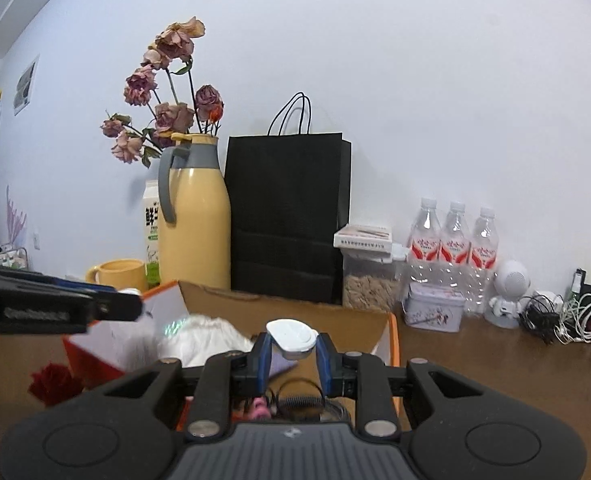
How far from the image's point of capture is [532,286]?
511 millimetres

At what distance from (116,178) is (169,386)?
1020mm

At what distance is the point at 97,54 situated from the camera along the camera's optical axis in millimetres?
856

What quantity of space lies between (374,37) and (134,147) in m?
0.58

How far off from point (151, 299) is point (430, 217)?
1.693 feet

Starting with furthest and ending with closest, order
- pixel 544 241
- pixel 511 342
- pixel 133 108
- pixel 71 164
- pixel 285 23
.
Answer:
pixel 71 164 > pixel 133 108 > pixel 285 23 > pixel 544 241 > pixel 511 342

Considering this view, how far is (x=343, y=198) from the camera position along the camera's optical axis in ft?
1.83

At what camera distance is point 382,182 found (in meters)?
0.61

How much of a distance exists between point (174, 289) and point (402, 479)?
0.45 meters

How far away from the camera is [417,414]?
6.9 cm

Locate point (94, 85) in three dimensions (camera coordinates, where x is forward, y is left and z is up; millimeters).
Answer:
(872, 779, 636)

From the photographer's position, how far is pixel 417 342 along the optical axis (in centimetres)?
43.2

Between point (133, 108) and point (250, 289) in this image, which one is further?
point (133, 108)

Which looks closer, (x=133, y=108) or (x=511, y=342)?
(x=511, y=342)

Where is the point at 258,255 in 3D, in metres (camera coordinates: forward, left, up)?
(0.599, 0.074, -0.032)

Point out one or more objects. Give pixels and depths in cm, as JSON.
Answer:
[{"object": "white robot toy", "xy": [507, 293], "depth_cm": 48.4}, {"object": "red flower", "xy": [55, 384], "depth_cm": 18.7}, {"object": "small white lidded container", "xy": [293, 337], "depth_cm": 13.6}]

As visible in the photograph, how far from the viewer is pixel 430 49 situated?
51.9 centimetres

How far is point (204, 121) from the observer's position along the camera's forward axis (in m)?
0.55
